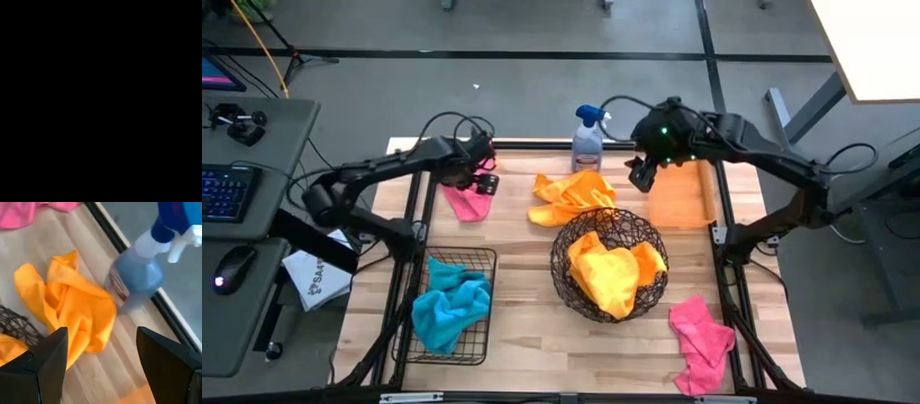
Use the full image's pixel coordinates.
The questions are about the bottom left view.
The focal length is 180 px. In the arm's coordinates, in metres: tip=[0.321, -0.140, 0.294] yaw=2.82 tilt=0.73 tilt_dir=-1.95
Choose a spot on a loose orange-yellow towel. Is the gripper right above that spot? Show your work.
Loose orange-yellow towel: pixel (68, 306)
Spot straight below the gripper: (83, 362)
Offset right in the image ≈ -0.036 m
Offset up in the image ≈ 0.118 m
Image right, in the arm's axes = (cos(yaw), sin(yaw)) = (cos(2.82), sin(2.82)) = (-0.949, 0.316)
Image up, in the arm's axes = (-sin(yaw), cos(yaw)) = (-0.316, -0.949)
Move = offset right × image right + offset up × image up = -0.036 × (-0.949, 0.316) + 0.118 × (-0.316, -0.949) = (-0.003, -0.123) m
New position = tip + move = (0.321, -0.140) + (-0.003, -0.123) = (0.318, -0.263) m
Length of the move = √((-0.003)² + (-0.123)²) = 0.123 m
Lined up (within 0.02 m)? 0.123 ≥ 0.02, so no
